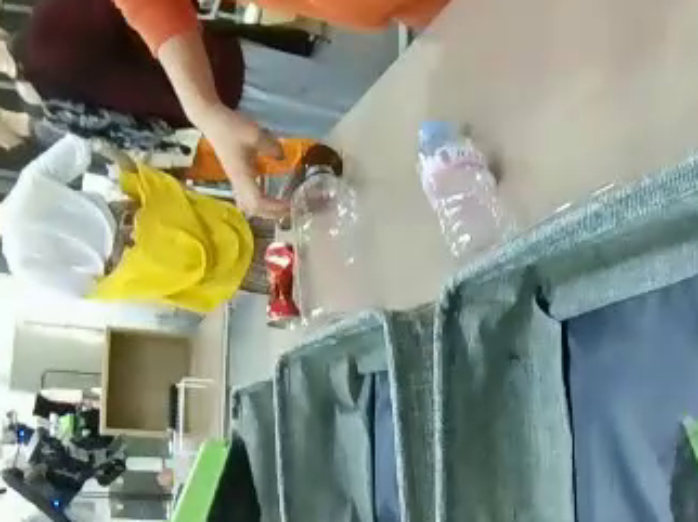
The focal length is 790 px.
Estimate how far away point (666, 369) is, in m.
0.427
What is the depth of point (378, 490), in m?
0.775
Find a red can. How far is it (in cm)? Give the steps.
Location: (282, 310)
Edge pixels: (281, 241), (284, 323)
Span in pixels = √((284 − 281)² + (323 − 241)²) = 82 px
Real span ≈ 12.3 cm
Distance from the camera = focal length × real span ÷ span in pixels = 790 × 12.3 ÷ 82 = 118.5 cm
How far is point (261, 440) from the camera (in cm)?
107.9
